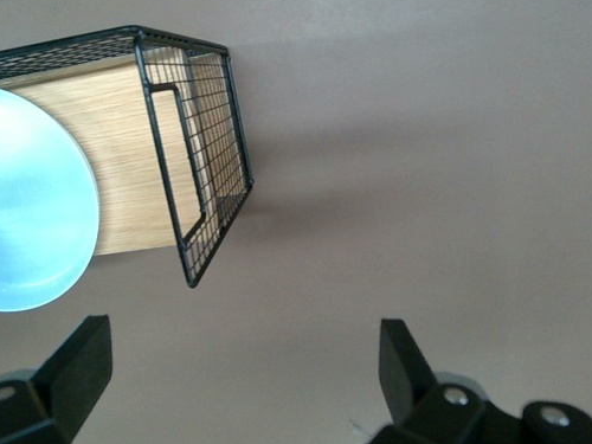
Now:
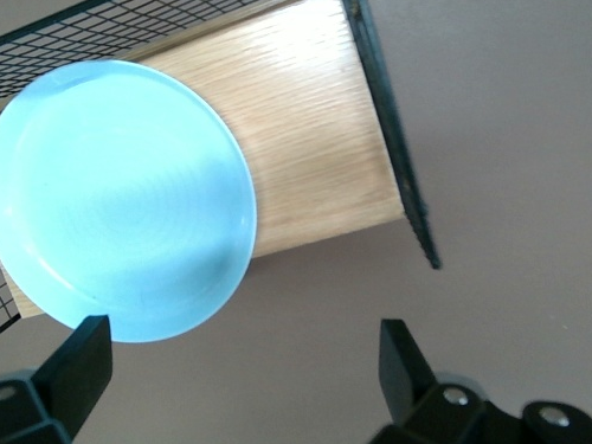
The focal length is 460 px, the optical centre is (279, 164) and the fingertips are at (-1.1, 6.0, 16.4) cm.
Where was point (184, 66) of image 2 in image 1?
[56, 98]
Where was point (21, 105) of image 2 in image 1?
out of view
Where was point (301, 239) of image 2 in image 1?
[139, 245]
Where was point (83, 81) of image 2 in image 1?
out of view
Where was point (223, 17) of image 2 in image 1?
[90, 63]
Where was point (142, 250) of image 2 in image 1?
[13, 237]
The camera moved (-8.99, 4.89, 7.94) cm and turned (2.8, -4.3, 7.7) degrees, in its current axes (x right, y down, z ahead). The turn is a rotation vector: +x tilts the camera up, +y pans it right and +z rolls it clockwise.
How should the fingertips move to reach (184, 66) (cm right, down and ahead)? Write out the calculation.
In image 1: (56, 98)
Lens distortion: small
With the camera's turn undone = (56, 98) rotated by (-2.8, 4.3, -7.7) degrees = (93, 150)
Shift in x = 93 − 184 = -91 px
Pixels from centre = 93 − 279 = -186 px
Depth = (focal length × move right − pixels from centre × move ahead) ÷ shift = (460 × (-8.99) − (-186) × 7.94) ÷ (-91) = (-4135.4 − (-1476.84)) ÷ (-91) = -2658.56 ÷ (-91) = 29.2 cm
Right of the camera = (x − centre x) × depth ÷ focal length = (184 − 279) × 29.2 ÷ 460 = -6.0 cm
Down from the camera = (y − centre y) × depth ÷ focal length = (66 − 164) × 29.2 ÷ 460 = -6.2 cm
Offset = (right, down, depth) − fingertips = (-6.0, -6.2, 29.2) − (-1.1, 6.0, 16.4) = (-4.9, -12.2, 12.8) cm
Would closing now pinch that exact spot? no
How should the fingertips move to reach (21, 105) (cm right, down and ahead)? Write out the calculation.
In image 1: out of view, so can't triangulate
Estimated depth ≈ 28.9 cm
Right of the camera ≈ -16.4 cm
Down from the camera ≈ -3.7 cm
Offset = (right, down, depth) − fingertips = (-16.4, -3.7, 28.9) − (-1.1, 6.0, 16.4) = (-15.3, -9.7, 12.5) cm
Would closing now pinch that exact spot? no
